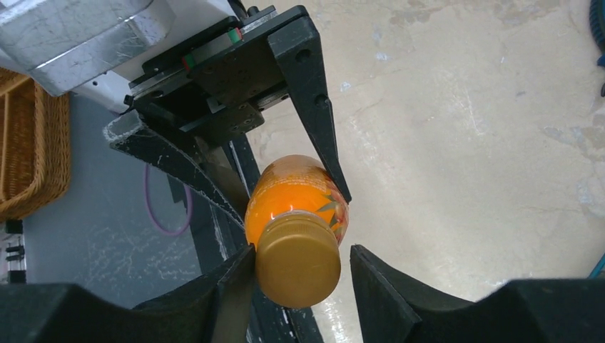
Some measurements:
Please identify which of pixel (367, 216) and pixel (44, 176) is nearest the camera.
pixel (367, 216)

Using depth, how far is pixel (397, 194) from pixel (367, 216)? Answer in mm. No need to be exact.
51

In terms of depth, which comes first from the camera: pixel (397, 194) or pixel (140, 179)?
pixel (397, 194)

